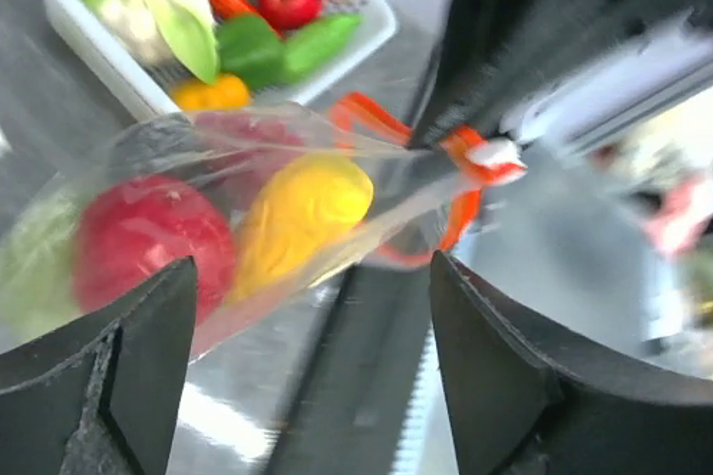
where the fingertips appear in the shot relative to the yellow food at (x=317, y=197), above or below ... Below.
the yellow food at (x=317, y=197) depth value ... 24.6 cm.
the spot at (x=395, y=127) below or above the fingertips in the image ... Above.
